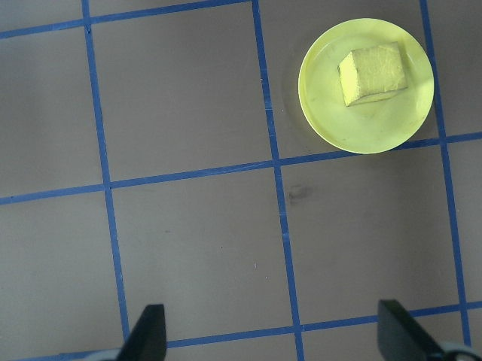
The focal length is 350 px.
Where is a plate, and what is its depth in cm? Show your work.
Position in the image: (375, 127)
Endpoints: (298, 85), (433, 85)
Size in pixels = 433 - 298 = 135 px
Physical size ≈ 18.7 cm
Distance = focal length · physical size / size in pixels = 350 · 18.7 / 135 = 48.5 cm
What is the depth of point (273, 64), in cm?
49.6
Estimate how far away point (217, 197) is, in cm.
49.9
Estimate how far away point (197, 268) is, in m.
0.502
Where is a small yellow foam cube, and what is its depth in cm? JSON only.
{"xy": [372, 74], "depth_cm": 44.8}
